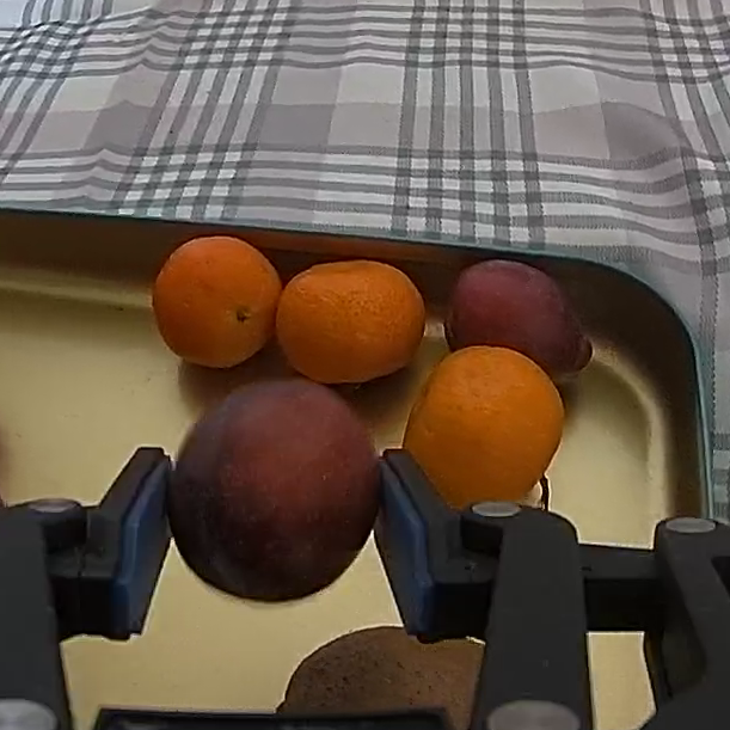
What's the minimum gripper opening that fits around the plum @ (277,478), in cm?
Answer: About 3.0 cm, judging by the image.
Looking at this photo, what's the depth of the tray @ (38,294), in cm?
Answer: Looks like 30.6 cm.
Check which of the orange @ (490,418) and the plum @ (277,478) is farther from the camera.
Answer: The orange, it's more distant.
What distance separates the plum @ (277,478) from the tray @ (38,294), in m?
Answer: ~0.203 m
